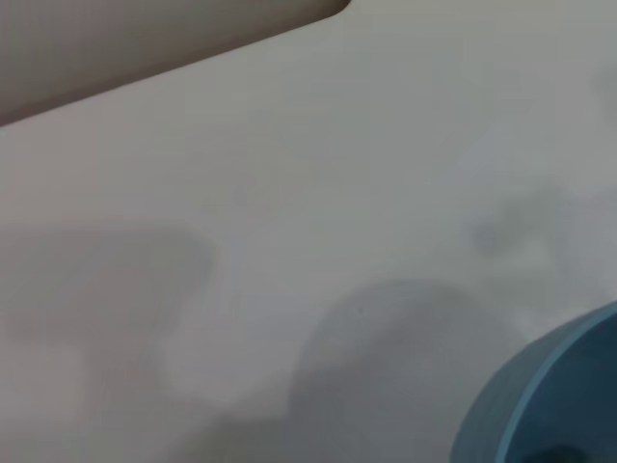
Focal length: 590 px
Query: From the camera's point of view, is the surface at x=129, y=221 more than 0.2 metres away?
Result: yes
